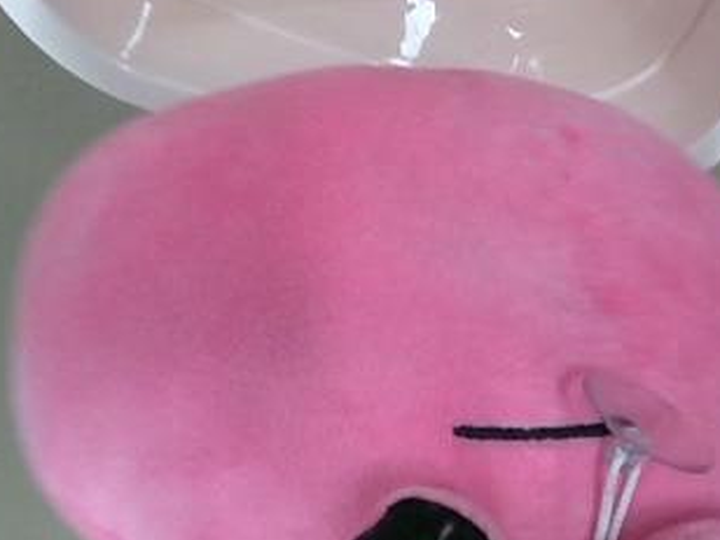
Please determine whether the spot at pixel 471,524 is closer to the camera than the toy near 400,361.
Yes.

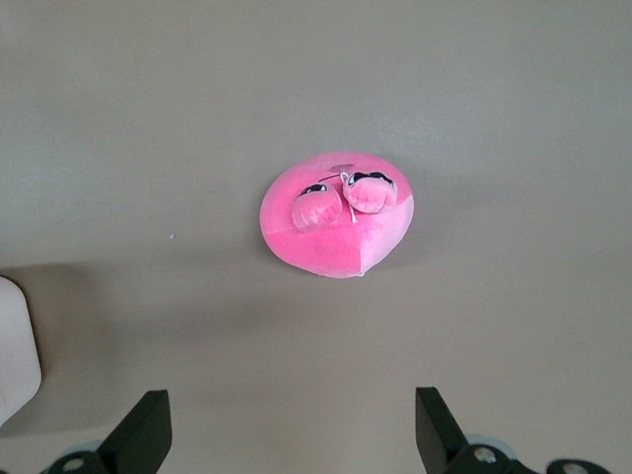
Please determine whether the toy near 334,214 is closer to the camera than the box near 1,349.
Yes.

